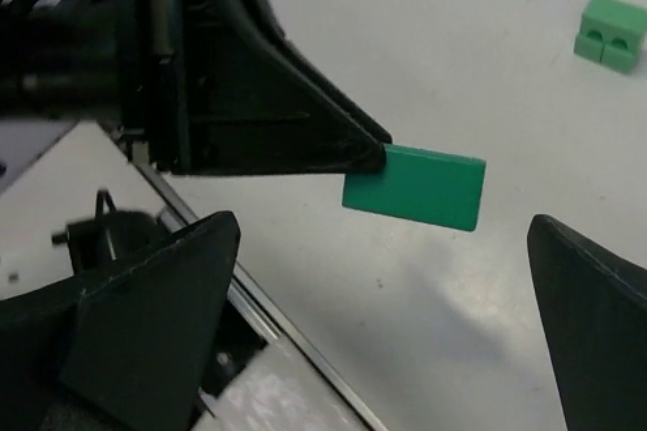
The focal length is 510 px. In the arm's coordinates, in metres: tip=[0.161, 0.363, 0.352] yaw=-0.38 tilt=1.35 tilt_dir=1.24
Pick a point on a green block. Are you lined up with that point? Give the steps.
Green block: pixel (428, 187)
Where the gripper would land if lowered vertically: (491, 356)
Offset right in the picture ~ 0.003 m
Offset up in the picture ~ 0.038 m
Picture right, in the arm's axes = (cos(yaw), sin(yaw)) = (cos(-0.38), sin(-0.38)) = (0.929, -0.371)
Picture up, in the arm's axes = (-sin(yaw), cos(yaw)) = (0.371, 0.929)
Move = offset right * picture right + offset up * picture up = 0.003 * (0.929, -0.371) + 0.038 * (0.371, 0.929) = (0.017, 0.034) m
Goal = tip + move = (0.161, 0.363) + (0.017, 0.034) = (0.178, 0.397) m
Length of the move = sqrt(0.017**2 + 0.034**2) = 0.038 m
Lined up (within 0.02 m)? 0.038 >= 0.02, so no
